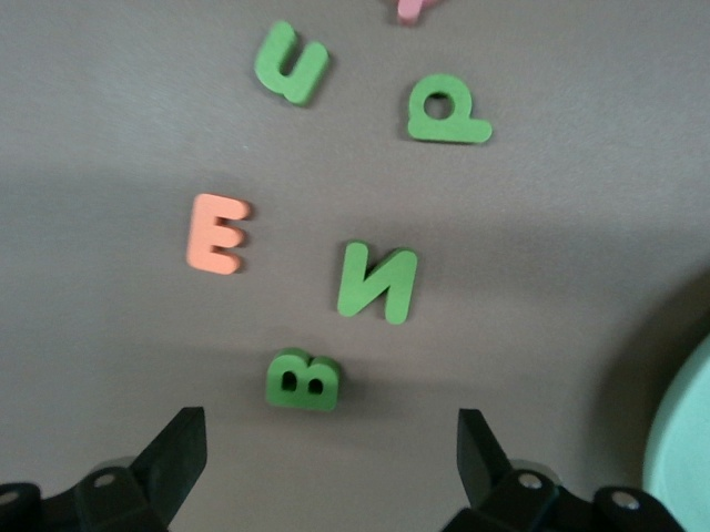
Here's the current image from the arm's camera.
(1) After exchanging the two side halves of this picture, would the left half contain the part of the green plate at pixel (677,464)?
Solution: yes
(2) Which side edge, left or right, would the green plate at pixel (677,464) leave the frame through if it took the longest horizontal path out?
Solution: left
